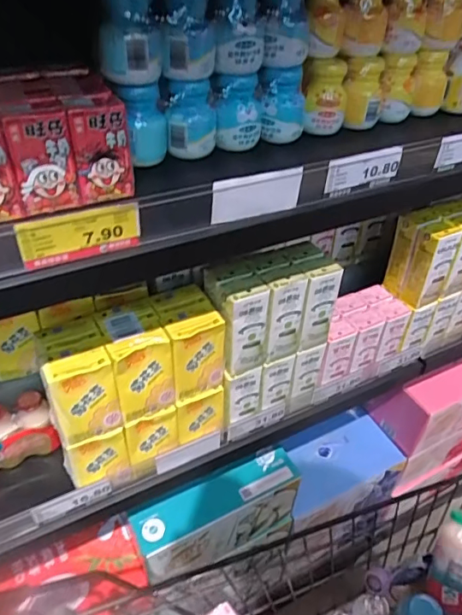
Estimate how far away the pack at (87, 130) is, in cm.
45.9
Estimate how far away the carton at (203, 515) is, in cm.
78.4
